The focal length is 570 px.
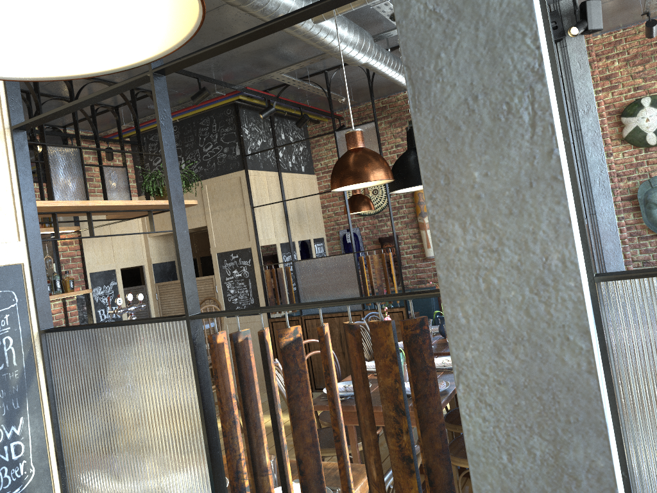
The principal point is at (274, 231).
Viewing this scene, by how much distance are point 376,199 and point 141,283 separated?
320 centimetres

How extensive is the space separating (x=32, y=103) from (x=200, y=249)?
3282 mm

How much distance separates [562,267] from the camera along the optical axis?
91cm

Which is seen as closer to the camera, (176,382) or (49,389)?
(176,382)

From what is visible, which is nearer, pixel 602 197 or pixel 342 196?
pixel 602 197

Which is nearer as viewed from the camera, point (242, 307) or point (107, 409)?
point (107, 409)

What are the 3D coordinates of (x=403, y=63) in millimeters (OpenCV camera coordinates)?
(234, -306, 1029)

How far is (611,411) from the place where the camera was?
3.28 feet

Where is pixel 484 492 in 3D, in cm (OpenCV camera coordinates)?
(37, 46, 99)

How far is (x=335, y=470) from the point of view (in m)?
2.08

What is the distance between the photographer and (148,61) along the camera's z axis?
800mm

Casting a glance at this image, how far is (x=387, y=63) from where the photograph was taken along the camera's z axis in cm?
476

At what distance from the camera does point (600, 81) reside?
6.10 metres

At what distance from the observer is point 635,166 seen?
5.96m

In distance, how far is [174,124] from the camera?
6.91 metres

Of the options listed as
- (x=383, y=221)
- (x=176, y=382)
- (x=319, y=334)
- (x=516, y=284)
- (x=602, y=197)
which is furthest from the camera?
(x=383, y=221)

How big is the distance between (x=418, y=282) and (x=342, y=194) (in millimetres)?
1561

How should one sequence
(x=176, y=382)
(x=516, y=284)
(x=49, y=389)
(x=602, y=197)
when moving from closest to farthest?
(x=516, y=284) < (x=176, y=382) < (x=49, y=389) < (x=602, y=197)

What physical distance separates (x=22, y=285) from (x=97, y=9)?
1235mm

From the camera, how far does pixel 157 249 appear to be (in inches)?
288

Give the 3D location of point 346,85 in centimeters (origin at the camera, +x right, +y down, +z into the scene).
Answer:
(41, -84, 325)

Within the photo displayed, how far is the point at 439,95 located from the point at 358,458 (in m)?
2.45

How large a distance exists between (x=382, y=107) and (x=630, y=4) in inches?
113
